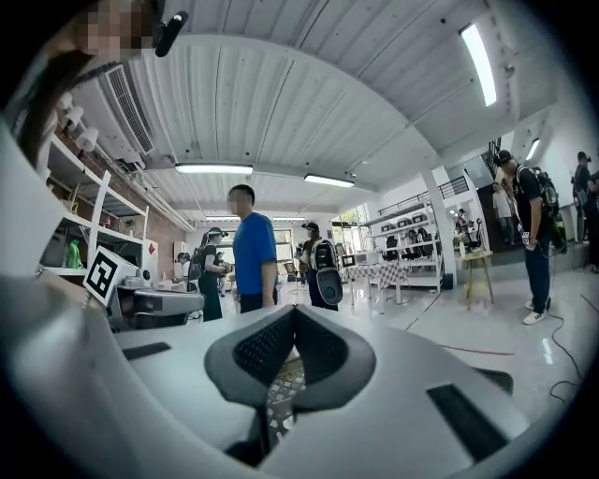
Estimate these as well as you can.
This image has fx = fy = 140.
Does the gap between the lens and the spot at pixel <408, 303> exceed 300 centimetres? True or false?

False

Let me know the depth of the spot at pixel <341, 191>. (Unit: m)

3.885 metres

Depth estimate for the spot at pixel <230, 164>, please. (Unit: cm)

190.3 centimetres

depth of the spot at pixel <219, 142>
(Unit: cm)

179.7 centimetres

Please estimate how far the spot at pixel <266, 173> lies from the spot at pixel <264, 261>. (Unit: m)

2.180 metres

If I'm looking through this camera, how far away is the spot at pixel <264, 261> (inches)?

31.5 inches

